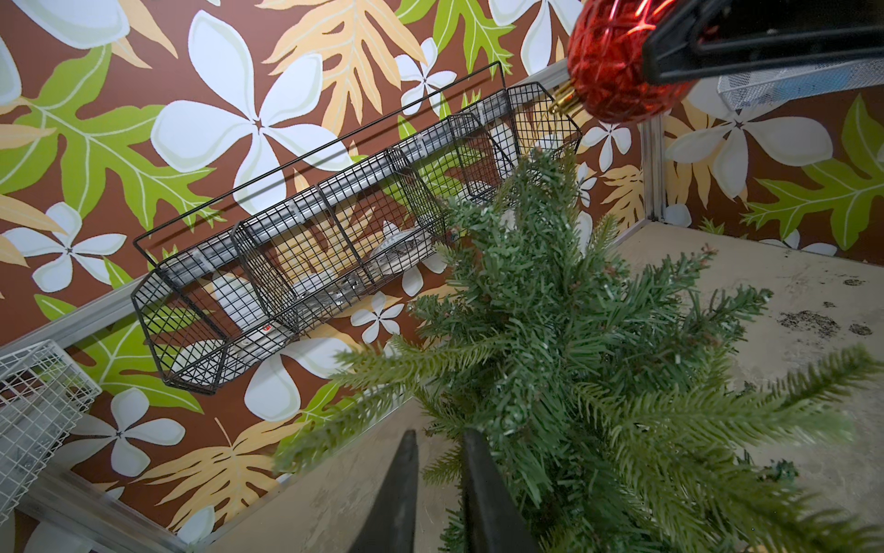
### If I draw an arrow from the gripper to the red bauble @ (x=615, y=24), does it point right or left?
Right

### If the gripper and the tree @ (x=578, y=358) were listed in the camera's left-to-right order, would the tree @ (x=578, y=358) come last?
Yes

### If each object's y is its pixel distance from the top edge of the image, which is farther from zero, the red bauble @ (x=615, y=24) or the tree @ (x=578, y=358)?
The tree

